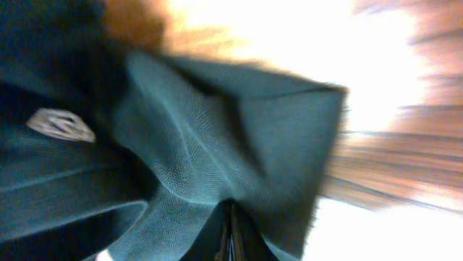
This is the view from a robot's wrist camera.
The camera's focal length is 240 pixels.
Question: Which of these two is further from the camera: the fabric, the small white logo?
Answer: The small white logo

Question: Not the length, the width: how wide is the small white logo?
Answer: Around 0.6 inches

